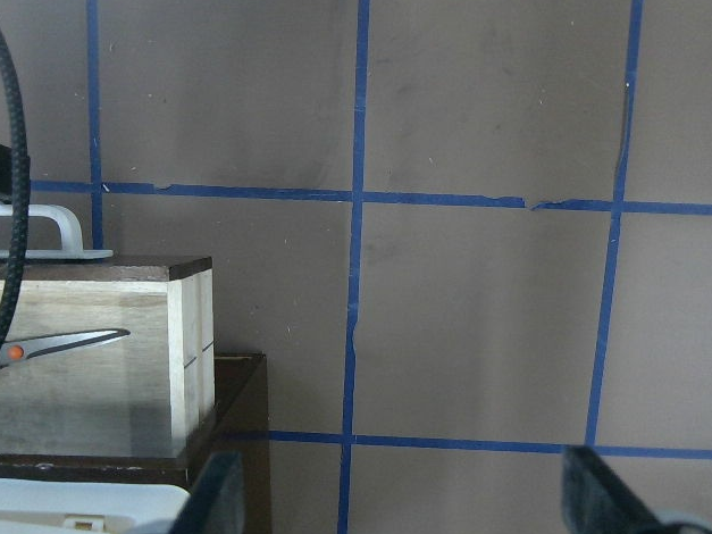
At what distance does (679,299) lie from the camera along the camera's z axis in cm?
49.2

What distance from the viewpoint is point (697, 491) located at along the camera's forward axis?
0.518 metres

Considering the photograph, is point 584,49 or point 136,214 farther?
point 136,214

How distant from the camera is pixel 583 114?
1.542 ft

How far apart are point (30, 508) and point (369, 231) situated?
1.067ft

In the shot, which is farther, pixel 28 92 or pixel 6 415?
pixel 28 92

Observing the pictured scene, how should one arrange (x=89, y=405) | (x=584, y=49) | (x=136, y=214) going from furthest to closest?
(x=136, y=214) → (x=584, y=49) → (x=89, y=405)

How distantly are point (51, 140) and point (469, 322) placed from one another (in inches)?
16.72

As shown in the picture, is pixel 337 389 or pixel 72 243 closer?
pixel 72 243

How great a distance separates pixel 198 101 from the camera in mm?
478

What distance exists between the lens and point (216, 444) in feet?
1.158

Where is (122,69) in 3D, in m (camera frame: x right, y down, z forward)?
(-0.211, -0.178, 0.476)

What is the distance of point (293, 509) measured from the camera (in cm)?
53.3

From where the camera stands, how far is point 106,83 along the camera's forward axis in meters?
0.478

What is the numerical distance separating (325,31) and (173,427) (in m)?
0.349

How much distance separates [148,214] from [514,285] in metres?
0.350

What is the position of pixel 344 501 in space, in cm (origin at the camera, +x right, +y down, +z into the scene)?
(-1.1, 23.7, 53.0)

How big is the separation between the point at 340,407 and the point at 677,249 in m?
0.350

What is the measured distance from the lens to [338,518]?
0.533m

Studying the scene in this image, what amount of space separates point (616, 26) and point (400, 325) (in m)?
0.326

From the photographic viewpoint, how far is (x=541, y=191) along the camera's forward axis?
481 mm

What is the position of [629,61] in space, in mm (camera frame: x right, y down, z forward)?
(241, -180, 462)

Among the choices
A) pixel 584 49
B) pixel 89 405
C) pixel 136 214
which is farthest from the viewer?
pixel 136 214
